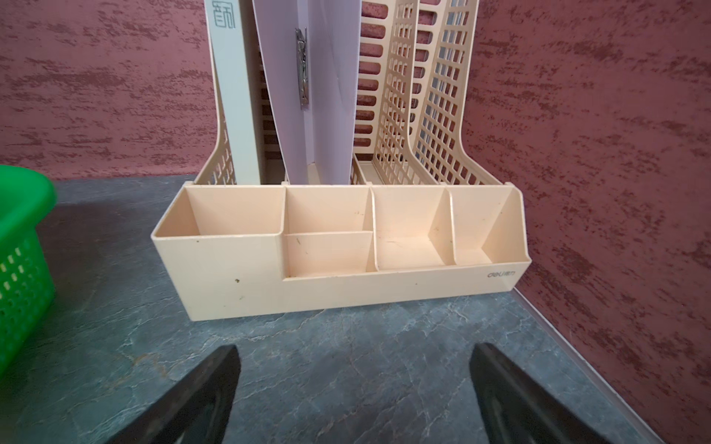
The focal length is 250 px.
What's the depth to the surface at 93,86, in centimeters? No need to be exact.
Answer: about 35 centimeters
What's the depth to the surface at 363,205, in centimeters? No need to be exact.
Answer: about 24 centimeters
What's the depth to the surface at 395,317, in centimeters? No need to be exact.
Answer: about 24 centimeters
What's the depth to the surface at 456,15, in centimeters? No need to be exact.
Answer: about 36 centimeters
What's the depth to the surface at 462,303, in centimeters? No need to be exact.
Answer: about 26 centimeters
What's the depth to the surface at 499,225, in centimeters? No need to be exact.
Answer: about 28 centimeters
